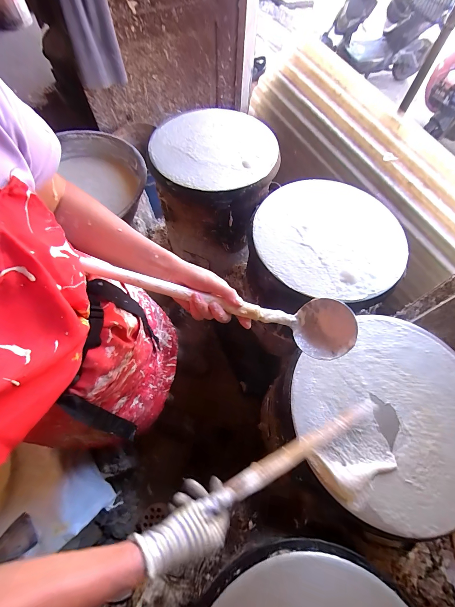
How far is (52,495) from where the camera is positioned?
24.97 inches

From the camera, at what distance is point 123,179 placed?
116.8cm

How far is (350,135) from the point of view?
1464mm

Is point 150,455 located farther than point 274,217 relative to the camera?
Yes

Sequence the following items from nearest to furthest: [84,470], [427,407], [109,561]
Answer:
[109,561] → [427,407] → [84,470]

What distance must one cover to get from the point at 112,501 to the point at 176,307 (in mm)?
807

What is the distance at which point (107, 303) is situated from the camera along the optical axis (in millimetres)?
438

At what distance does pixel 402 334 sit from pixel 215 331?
87.3cm

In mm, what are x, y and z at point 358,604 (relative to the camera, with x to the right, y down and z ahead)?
(188, 432, 405)

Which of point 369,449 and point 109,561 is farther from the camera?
point 369,449

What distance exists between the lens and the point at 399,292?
1326mm

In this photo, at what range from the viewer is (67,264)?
305 millimetres

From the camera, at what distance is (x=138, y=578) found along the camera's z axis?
0.326 m

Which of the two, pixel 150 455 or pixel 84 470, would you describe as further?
pixel 150 455

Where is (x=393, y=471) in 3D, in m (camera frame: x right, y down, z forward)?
(0.276, 0.279, 0.468)

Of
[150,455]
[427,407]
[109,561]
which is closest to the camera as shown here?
[109,561]

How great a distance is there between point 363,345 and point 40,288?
54.4cm

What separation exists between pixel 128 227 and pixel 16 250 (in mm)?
206

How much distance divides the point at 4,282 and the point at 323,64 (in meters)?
2.331

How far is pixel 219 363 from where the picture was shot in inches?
51.80

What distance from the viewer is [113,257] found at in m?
0.417

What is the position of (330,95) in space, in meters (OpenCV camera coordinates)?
(0.599, -1.208, 1.639)

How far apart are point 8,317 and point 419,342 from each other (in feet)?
2.202
